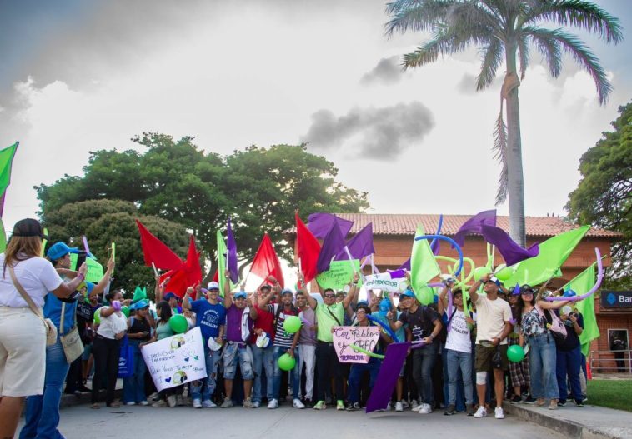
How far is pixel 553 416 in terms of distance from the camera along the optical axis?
764cm

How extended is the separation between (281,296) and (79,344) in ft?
17.1

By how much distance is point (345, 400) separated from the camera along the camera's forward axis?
34.7 ft

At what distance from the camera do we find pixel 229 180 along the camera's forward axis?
127 ft

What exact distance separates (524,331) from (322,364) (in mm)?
3307

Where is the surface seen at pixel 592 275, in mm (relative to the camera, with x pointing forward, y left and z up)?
(11672, -5394, -1090)

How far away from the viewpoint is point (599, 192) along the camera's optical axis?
29.5 metres

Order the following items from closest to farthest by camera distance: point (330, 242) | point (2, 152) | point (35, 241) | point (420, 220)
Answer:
1. point (35, 241)
2. point (2, 152)
3. point (330, 242)
4. point (420, 220)

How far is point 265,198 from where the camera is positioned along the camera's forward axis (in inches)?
1560

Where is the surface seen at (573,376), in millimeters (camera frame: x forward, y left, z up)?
(9508, -4089, -2505)

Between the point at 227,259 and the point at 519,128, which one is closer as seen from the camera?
the point at 227,259

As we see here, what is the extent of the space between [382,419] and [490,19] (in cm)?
1400

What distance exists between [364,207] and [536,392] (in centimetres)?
3566

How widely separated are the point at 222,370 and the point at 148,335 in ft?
5.05

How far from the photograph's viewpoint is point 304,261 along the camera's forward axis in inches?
461

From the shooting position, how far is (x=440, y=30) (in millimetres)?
18984

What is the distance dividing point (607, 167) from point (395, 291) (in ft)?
75.1

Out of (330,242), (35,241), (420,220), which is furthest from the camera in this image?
(420,220)

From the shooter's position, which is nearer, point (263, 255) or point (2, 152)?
point (2, 152)

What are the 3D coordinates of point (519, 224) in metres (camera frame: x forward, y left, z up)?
(17.73, -6.02, -0.15)

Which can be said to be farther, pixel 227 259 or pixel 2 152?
pixel 227 259

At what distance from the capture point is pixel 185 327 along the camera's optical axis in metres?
10.4

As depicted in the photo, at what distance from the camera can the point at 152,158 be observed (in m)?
37.2
